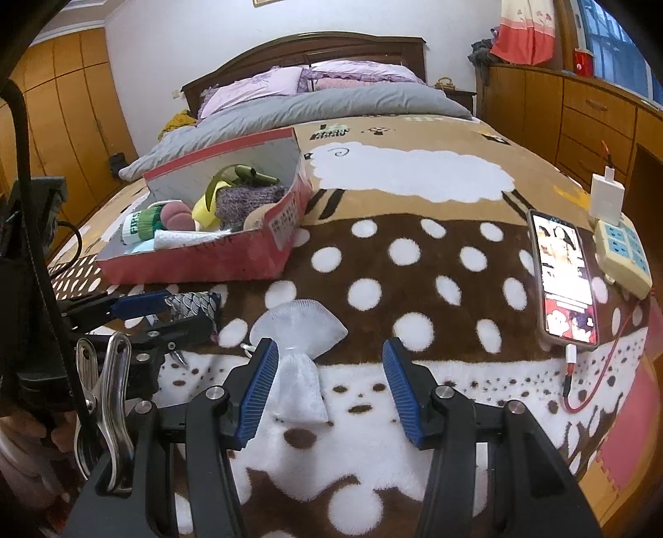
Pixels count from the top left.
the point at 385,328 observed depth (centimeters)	16.5
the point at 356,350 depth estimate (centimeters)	15.8
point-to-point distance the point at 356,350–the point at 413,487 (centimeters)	9.3
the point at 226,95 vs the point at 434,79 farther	point at 434,79
